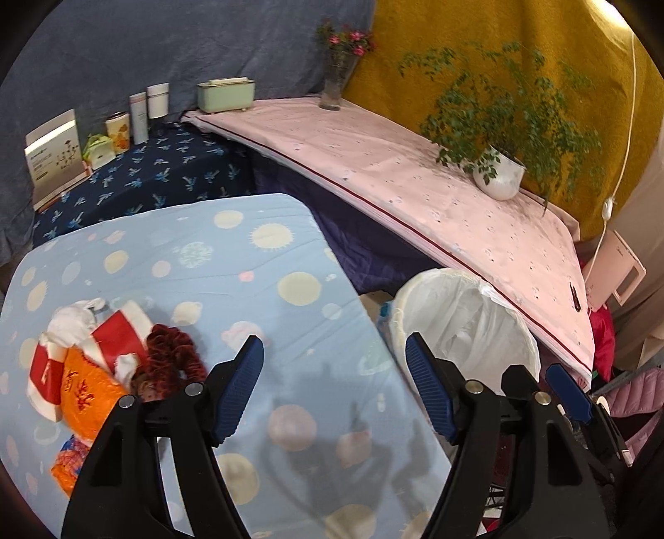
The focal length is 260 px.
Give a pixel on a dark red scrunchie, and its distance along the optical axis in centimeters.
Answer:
(170, 361), 19.0 centimeters

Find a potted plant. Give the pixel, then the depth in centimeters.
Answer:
[498, 178], 57.5 centimeters

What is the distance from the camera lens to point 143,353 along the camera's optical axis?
0.609 feet

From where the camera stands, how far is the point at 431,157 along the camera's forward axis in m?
0.722

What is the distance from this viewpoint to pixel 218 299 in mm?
286

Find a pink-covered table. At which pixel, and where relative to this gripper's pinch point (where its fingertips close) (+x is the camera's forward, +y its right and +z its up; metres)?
(415, 195), offset (0.370, 0.173, 0.189)

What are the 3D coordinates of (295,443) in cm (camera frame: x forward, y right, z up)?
(19.7, -3.5, -16.4)

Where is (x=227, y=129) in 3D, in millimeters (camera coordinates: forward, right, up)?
(614, -306, 403)

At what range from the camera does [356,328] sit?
29.8cm

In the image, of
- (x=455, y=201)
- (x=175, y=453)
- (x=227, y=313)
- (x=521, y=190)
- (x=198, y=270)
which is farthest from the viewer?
(x=521, y=190)

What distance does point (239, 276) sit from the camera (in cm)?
31.6

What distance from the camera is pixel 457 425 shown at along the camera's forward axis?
0.063 m

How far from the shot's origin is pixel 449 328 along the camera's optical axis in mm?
443

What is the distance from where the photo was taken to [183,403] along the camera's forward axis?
0.065 m

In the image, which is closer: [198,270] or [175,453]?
[175,453]

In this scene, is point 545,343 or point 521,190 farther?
point 521,190

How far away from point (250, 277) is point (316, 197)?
1.508 feet

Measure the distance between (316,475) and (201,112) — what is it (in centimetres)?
103.5

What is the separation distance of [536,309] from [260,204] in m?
0.527

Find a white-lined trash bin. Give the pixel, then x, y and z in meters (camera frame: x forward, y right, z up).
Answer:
(465, 328), at (0.420, 0.245, -0.110)

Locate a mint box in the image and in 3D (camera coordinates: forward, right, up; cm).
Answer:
(226,95), at (65.8, -35.6, 58.1)

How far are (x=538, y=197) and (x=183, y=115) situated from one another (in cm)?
138.4

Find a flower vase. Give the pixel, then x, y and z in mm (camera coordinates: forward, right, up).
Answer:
[336,83], at (883, 16, 793)
